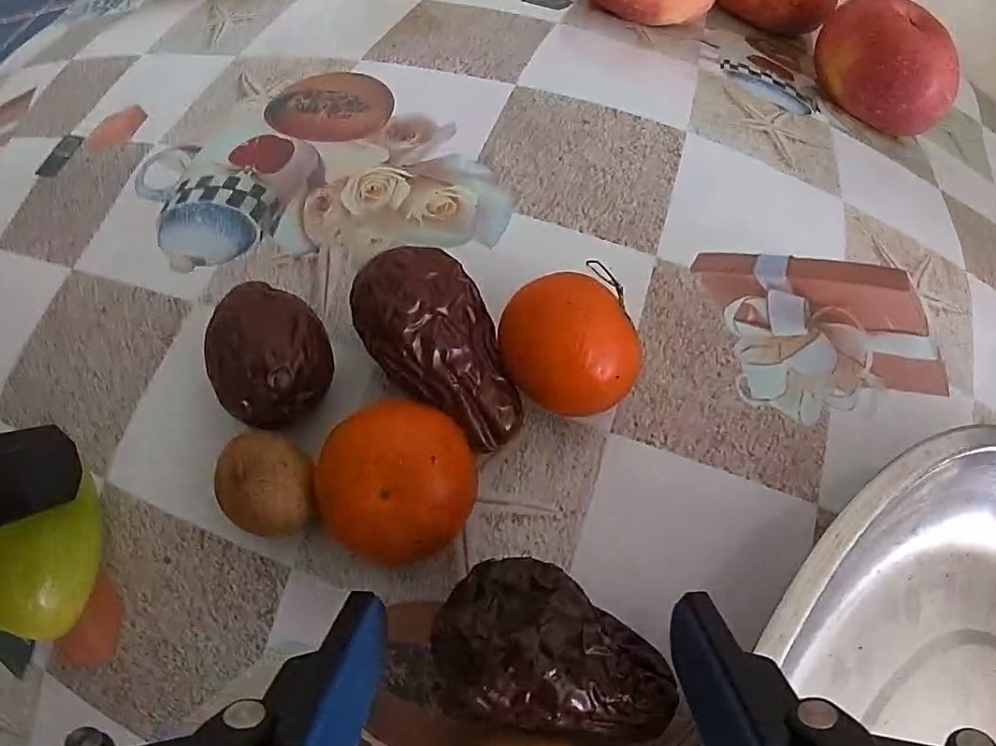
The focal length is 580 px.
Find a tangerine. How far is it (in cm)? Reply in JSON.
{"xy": [394, 473], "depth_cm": 11.0}
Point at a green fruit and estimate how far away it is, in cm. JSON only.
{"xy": [36, 570], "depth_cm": 9.6}
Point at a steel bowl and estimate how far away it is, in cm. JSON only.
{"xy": [971, 587], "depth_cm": 14.1}
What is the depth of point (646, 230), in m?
0.165
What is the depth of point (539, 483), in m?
0.141
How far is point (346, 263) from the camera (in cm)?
15.5
